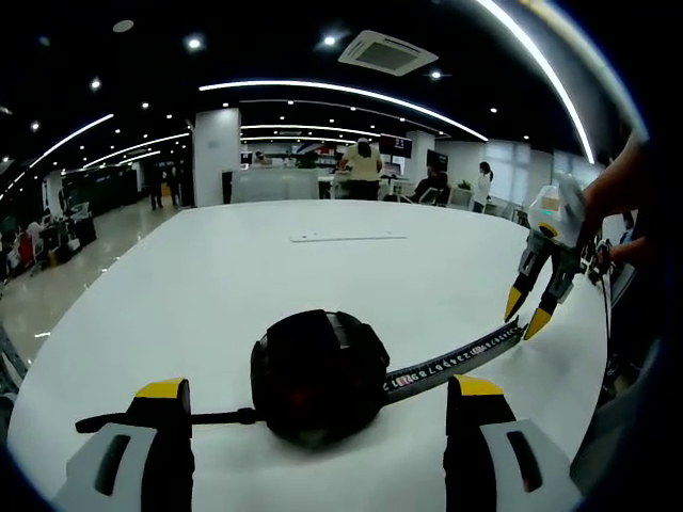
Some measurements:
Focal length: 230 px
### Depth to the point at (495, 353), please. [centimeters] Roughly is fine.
It's roughly 19 centimeters from the lens.

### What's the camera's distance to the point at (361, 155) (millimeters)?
Depth: 2514 millimeters.

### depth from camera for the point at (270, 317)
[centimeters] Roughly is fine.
Maybe 25 centimeters.

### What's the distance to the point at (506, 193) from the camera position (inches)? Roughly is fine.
I'd estimate 171 inches.

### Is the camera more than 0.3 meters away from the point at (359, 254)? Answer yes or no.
Yes.

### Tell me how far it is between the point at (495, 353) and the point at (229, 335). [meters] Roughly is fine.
The distance is about 0.29 meters.

